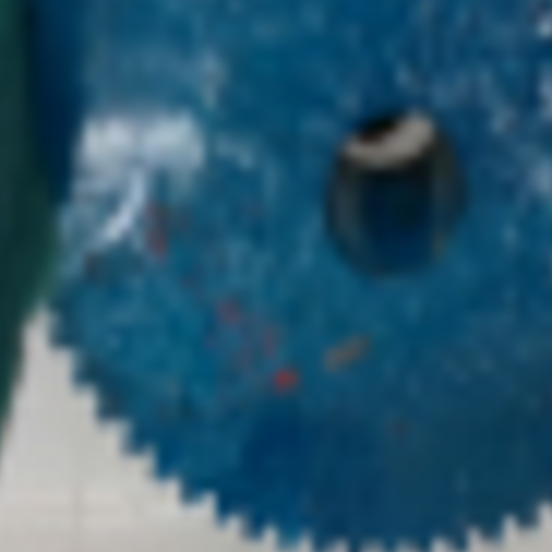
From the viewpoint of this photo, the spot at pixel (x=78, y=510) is 436 mm away.
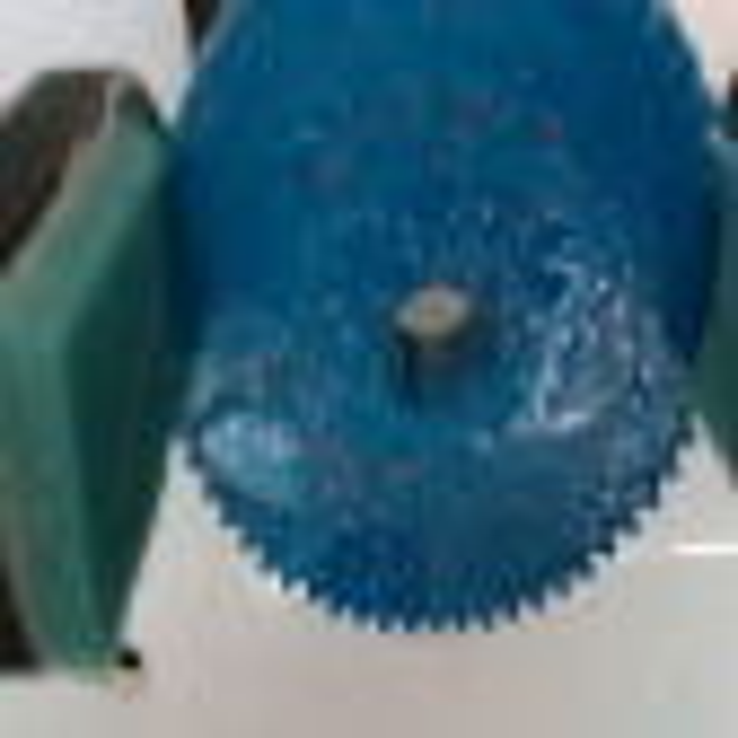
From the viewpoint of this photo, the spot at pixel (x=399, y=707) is 397 mm away.
